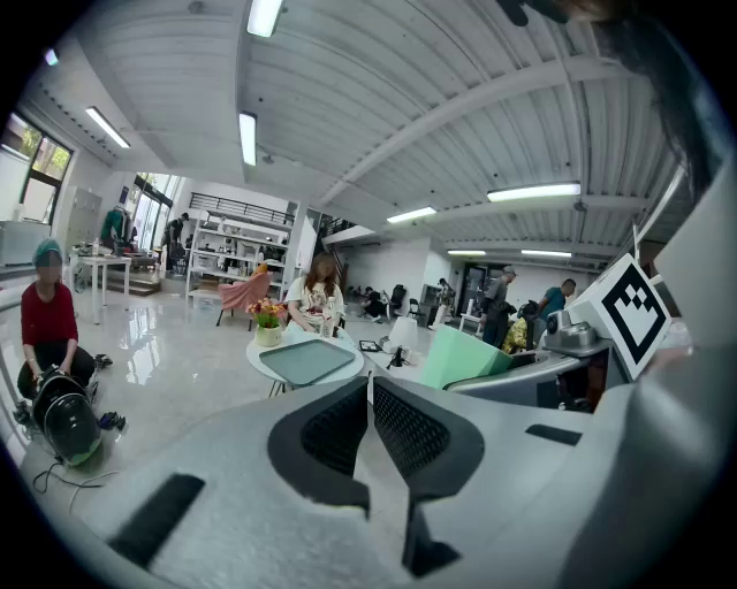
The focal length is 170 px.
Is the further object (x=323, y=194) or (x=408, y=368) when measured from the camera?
(x=323, y=194)

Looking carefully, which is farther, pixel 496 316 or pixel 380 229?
pixel 380 229

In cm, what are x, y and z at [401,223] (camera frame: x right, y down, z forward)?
(83.9, -178.3, 424.9)

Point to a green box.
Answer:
(461,359)

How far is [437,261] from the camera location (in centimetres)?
510.6

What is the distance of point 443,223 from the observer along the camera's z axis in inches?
155.25

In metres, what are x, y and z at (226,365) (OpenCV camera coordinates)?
(-1.335, 0.680, 1.300)

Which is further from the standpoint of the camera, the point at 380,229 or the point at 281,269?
the point at 380,229

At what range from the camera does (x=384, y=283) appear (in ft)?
18.317

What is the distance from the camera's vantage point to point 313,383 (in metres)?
0.480

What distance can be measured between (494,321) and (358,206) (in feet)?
12.188

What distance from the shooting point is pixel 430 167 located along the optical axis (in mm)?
2152

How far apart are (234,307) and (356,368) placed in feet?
7.498

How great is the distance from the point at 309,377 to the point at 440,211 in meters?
3.926

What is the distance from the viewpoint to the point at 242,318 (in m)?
2.506

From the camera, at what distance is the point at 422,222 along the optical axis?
378.9cm

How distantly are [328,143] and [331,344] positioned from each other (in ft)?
8.790

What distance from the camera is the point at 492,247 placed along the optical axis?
162.08 inches
